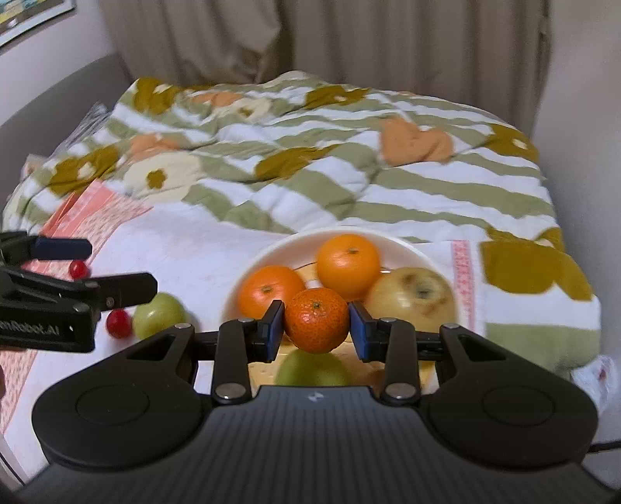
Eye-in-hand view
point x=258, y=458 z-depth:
38 mm
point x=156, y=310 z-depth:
214 mm
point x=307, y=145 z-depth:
780 mm
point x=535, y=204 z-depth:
538 mm
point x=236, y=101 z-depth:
981 mm
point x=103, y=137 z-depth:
904 mm
